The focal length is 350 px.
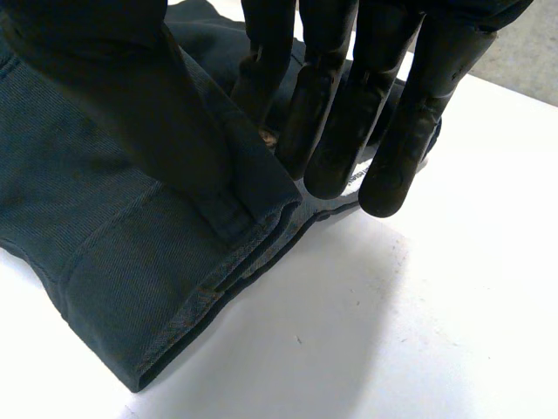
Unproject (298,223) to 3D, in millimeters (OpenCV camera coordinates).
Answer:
(12, 9, 184)

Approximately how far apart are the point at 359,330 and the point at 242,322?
2.05 inches

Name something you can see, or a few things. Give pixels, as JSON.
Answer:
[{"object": "waistband", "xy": [200, 296]}]

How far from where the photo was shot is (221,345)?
0.14 m

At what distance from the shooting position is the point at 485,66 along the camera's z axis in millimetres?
594

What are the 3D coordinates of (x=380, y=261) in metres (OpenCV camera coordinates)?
(0.057, 0.030, 0.187)

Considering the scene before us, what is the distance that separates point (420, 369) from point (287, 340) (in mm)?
58

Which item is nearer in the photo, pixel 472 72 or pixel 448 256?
pixel 448 256

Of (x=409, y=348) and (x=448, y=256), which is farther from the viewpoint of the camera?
(x=448, y=256)

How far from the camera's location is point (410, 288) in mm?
177

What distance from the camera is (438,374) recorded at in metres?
0.14

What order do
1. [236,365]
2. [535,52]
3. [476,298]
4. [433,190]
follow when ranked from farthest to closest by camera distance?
[535,52] > [433,190] > [476,298] > [236,365]

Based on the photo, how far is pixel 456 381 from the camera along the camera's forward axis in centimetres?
14.4

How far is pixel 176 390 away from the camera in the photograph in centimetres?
12.3

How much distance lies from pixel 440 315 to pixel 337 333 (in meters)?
0.06

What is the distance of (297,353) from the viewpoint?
0.14 meters

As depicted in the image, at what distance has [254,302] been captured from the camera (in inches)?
6.01
